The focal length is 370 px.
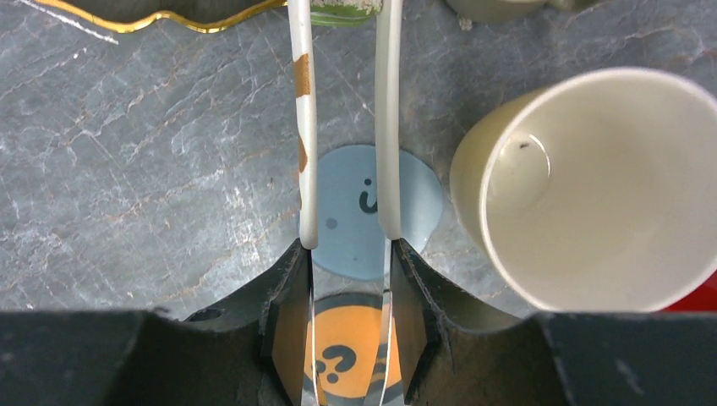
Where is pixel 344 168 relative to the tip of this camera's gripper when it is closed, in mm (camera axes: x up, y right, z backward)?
(38, -6, -68)

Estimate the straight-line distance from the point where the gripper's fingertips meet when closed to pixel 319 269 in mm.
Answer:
88

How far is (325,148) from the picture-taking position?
0.713 ft

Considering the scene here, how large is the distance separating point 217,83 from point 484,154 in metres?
0.164

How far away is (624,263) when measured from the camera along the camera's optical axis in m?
0.134

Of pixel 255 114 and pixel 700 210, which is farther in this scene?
pixel 255 114

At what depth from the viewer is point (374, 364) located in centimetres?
23.9

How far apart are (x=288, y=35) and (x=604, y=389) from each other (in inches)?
8.57

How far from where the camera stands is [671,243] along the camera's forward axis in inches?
4.97

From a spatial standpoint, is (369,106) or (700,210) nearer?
(700,210)

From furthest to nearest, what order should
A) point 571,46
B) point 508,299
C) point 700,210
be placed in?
point 508,299 → point 571,46 → point 700,210

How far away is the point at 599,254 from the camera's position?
144mm

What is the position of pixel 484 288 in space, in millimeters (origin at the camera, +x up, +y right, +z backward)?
(-52, 79, -227)

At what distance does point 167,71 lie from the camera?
215mm

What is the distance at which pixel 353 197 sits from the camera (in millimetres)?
221

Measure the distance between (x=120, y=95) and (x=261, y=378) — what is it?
0.221 metres

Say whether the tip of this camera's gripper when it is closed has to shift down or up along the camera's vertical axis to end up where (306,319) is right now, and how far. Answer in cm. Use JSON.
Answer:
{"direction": "down", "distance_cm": 2.1}

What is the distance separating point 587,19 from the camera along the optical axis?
0.197 m

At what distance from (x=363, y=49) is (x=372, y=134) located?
0.048 metres

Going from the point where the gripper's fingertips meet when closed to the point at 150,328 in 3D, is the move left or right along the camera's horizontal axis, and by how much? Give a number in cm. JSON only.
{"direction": "left", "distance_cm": 1.9}

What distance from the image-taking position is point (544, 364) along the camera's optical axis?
36mm

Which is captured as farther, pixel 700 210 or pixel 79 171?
pixel 79 171

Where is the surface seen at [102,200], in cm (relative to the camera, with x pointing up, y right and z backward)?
(0.3, -16.2, -23.1)

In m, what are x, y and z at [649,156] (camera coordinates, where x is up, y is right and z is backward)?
(0.018, 0.108, -0.134)

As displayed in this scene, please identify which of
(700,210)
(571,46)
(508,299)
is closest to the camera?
(700,210)

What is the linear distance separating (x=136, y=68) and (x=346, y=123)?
12.9cm
